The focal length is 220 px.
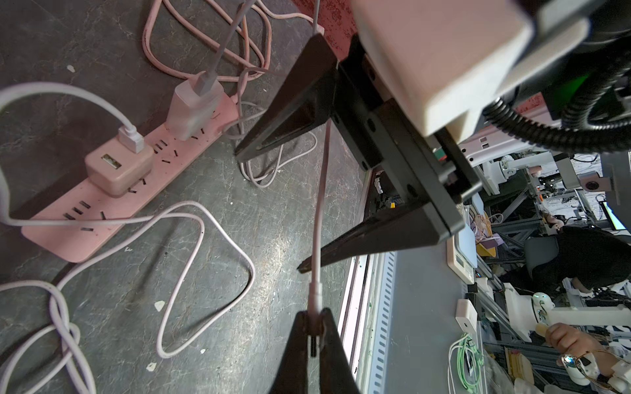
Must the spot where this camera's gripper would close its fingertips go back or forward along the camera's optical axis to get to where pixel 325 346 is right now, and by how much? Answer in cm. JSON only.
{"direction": "back", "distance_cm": 2.3}

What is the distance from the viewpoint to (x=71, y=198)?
18.1cm

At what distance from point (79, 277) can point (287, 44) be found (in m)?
0.470

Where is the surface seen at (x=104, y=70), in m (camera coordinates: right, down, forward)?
(-0.229, -0.129, 0.243)

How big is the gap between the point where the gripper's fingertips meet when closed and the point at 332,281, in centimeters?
28.5

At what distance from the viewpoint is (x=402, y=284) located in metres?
0.485

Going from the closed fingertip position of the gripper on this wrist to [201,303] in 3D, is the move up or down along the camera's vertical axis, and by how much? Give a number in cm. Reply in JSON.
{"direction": "down", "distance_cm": 6.1}

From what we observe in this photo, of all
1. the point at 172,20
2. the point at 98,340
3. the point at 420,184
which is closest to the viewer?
the point at 420,184

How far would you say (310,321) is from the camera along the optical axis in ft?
0.290

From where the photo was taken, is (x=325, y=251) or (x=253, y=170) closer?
(x=325, y=251)

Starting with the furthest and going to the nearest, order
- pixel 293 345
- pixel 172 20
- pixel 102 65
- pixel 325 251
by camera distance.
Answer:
1. pixel 172 20
2. pixel 102 65
3. pixel 325 251
4. pixel 293 345

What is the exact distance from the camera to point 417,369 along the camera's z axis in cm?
44.3

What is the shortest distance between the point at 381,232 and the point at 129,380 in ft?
0.815

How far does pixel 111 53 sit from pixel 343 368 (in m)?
0.361

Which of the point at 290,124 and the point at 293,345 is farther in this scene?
the point at 290,124

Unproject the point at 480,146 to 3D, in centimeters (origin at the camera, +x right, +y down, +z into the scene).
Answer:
(27.2, -7.5, 36.0)

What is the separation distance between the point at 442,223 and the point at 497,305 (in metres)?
0.940

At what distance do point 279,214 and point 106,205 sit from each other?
0.193 metres

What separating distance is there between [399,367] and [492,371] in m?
0.502

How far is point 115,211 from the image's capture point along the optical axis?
7.71 inches

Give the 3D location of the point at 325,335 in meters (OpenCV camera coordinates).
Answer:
(0.004, 0.046, 0.078)

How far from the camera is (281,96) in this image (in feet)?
0.417

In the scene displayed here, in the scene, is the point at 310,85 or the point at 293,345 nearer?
the point at 293,345

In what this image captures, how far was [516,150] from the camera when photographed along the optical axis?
348 millimetres

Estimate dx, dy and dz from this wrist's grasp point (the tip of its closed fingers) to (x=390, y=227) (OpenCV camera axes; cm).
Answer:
(4.0, -3.5, 2.1)

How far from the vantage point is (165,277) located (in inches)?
8.98

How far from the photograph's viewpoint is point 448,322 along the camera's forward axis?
1.876ft
